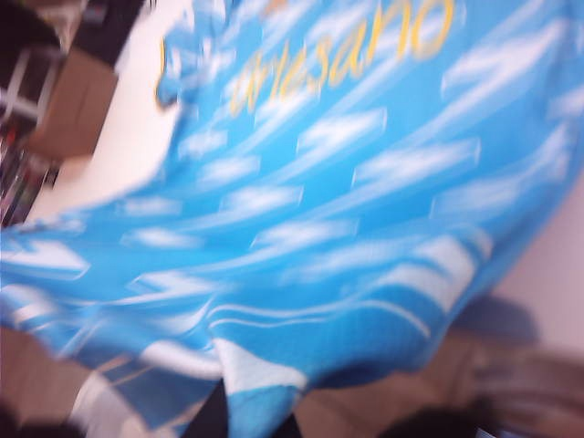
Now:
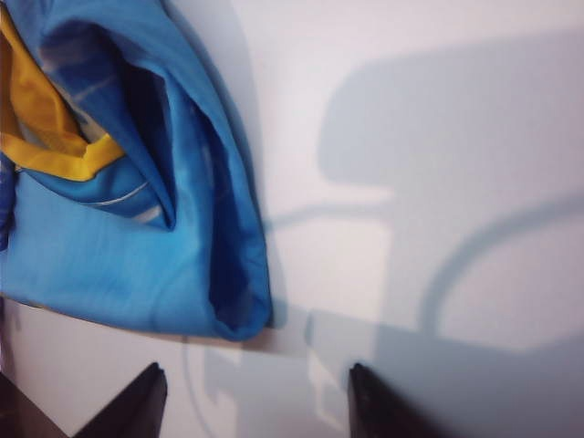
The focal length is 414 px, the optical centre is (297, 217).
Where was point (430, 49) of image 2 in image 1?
out of view
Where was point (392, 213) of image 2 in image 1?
out of view
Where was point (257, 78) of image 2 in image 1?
out of view
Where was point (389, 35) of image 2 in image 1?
out of view
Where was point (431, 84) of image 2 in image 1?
out of view
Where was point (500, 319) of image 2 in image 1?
out of view
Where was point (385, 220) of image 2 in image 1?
out of view
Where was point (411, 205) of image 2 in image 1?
out of view
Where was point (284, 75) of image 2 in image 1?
out of view
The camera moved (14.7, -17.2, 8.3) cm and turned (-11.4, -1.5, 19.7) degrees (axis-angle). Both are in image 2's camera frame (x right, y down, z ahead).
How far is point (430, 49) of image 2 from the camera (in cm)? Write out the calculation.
Match in image 1: out of view, so can't triangulate
Depth by eye ≈ 8.9 cm
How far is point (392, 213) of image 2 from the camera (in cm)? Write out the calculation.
Match in image 1: out of view, so can't triangulate
Depth by eye ≈ 9.8 cm
